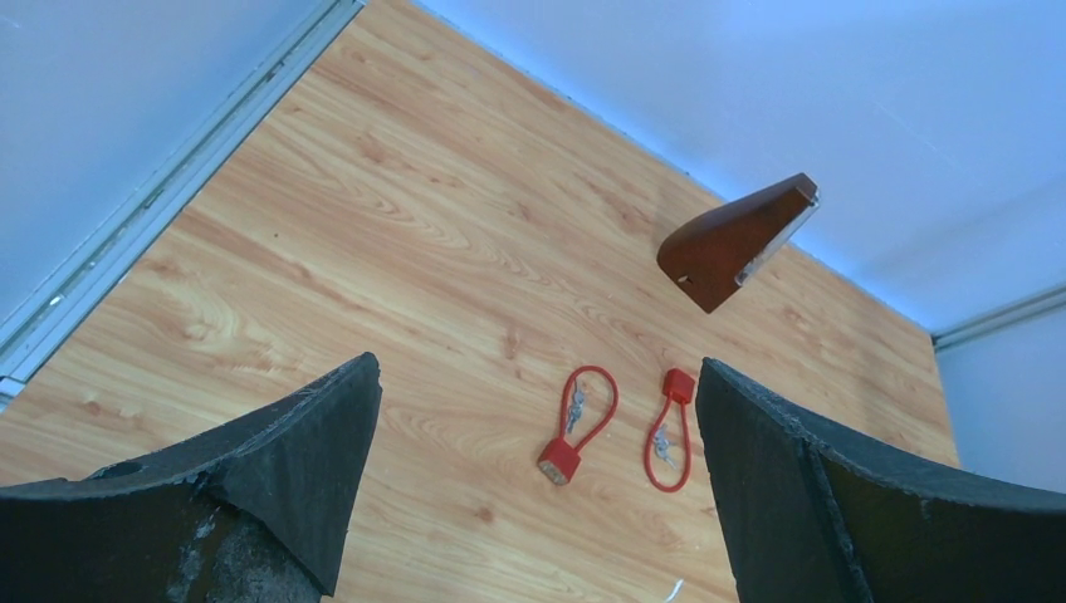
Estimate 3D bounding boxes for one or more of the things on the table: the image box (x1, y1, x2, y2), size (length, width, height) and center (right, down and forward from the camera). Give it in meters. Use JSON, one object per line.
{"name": "red cable lock", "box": [538, 366, 618, 485], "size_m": [0.099, 0.051, 0.021], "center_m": [0.032, 0.132, 0.537]}

